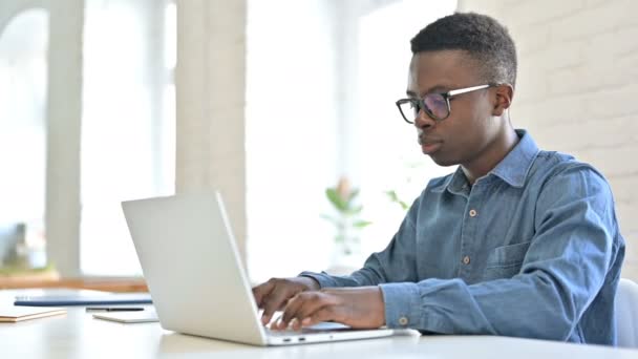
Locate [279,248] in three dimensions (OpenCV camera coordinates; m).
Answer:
(-0.18, 0.31, 3.96)

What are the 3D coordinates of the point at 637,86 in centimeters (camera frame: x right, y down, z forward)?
(78, -23, 214)

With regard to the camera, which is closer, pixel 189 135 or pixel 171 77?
pixel 189 135

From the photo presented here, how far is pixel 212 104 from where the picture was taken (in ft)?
13.7

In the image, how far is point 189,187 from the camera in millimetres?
4375

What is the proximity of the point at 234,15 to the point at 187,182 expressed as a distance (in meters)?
0.90

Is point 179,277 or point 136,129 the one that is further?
point 136,129

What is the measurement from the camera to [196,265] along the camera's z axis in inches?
42.8

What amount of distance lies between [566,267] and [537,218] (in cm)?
20

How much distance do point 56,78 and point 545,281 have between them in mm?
4994

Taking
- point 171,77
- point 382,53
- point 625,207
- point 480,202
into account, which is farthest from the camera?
point 171,77

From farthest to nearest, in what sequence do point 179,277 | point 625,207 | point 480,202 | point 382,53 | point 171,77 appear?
point 171,77 → point 382,53 → point 625,207 → point 480,202 → point 179,277

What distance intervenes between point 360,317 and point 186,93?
3415 millimetres

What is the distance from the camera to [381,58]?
3.81 metres

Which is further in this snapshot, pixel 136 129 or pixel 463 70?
pixel 136 129

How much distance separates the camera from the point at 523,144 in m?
1.55

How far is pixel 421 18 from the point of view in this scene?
3568 mm

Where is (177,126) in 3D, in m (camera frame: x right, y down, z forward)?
(-0.72, -0.27, 4.43)

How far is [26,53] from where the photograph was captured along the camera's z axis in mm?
6074

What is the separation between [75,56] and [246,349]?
15.9 feet

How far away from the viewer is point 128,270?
5.25 m

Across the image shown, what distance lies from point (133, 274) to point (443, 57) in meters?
3.88

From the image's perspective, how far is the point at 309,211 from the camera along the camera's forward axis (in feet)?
13.2
